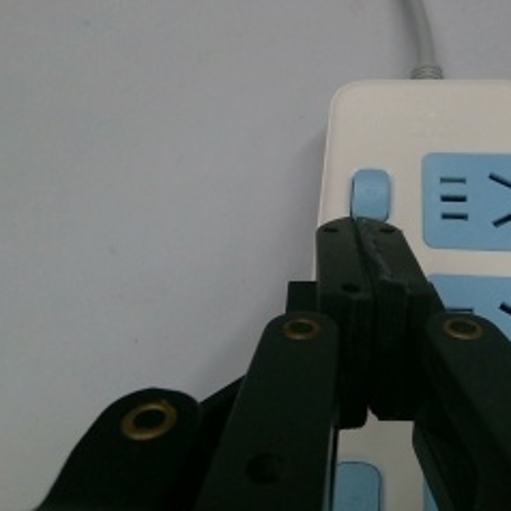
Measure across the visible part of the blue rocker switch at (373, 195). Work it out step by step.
Real span ≈ 1.2 cm
Opposite edges: (351, 195), (389, 195)
Span in the image = 389 - 351 = 38 px
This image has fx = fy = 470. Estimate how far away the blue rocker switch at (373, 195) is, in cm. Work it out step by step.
Distance = focal length · real span / span in the image = 470 · 1.2 / 38 = 14.8 cm
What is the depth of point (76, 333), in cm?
16.4
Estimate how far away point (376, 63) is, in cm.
20.9
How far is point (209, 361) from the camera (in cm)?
15.5
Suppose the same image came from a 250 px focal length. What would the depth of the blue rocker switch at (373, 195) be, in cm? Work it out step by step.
Distance = focal length · real span / span in the image = 250 · 1.2 / 38 = 7.9 cm
